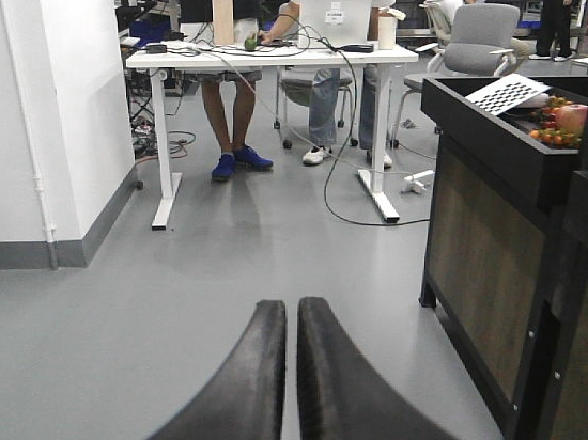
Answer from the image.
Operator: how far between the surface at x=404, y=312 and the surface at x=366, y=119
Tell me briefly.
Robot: Estimated: 5 feet.
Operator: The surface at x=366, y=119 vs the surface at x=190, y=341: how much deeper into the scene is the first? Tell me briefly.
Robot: It's 5 feet farther away.
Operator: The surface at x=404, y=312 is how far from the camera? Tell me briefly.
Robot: Somewhere near 6 feet.
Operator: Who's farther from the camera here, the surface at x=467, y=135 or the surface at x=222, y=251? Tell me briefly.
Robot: The surface at x=222, y=251 is more distant.
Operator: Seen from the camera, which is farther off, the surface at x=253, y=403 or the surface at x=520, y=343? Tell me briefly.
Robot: the surface at x=520, y=343
